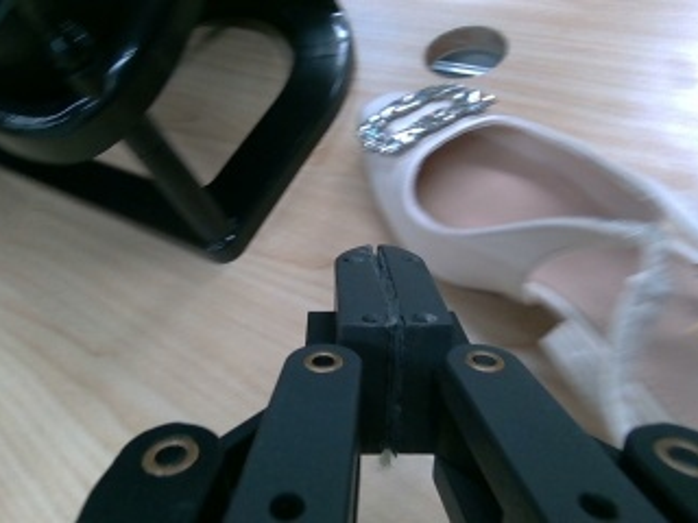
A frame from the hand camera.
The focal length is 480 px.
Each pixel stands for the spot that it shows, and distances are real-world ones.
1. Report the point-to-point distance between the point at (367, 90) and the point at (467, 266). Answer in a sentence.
The distance separating the point at (367, 90) and the point at (467, 266) is roughly 6.1 in.
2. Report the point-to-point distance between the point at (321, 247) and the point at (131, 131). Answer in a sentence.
The distance separating the point at (321, 247) and the point at (131, 131) is roughly 4.0 in.
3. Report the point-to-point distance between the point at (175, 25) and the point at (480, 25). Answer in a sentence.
The distance separating the point at (175, 25) and the point at (480, 25) is roughly 8.3 in.
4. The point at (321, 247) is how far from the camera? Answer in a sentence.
The distance from the camera to the point at (321, 247) is 9.5 in.
